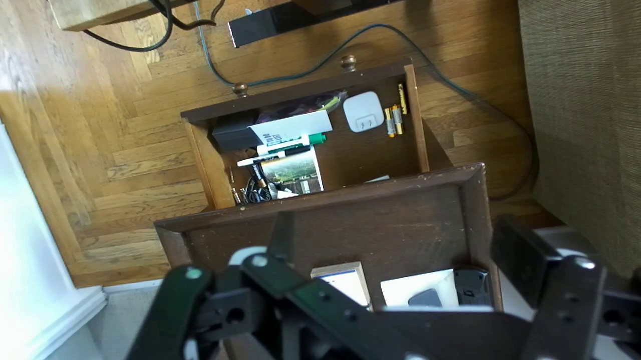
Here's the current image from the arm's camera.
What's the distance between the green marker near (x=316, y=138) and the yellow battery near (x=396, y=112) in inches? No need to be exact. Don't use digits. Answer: Five inches.
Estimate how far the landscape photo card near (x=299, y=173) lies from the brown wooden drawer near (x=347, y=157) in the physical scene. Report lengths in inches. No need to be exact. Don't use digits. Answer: Four inches.
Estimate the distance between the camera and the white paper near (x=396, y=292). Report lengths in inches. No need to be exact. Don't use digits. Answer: Twenty-three inches.
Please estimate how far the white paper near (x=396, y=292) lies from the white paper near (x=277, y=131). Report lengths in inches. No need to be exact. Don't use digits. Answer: Thirteen inches.
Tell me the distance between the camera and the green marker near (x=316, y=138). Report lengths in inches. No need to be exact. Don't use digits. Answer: Twenty-five inches.
